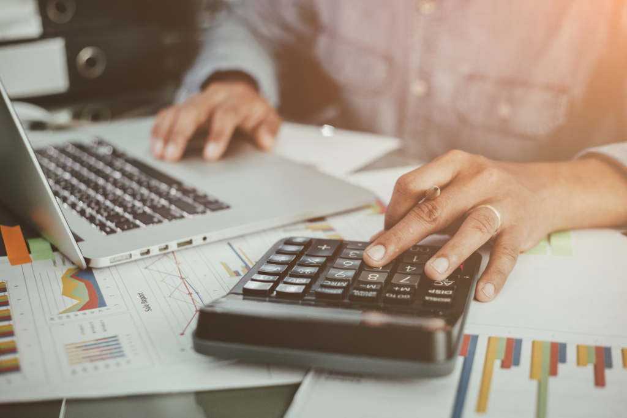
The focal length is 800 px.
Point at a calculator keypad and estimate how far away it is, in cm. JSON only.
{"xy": [348, 276], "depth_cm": 47.2}
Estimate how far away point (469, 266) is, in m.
0.49
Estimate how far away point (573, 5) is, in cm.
75.7
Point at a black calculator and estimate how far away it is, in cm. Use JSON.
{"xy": [341, 312], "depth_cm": 43.9}
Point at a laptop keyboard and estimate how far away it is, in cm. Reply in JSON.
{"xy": [118, 188], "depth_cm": 60.1}
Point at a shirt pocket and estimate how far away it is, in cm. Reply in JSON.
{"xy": [513, 105], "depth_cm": 81.1}
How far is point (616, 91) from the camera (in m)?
0.75
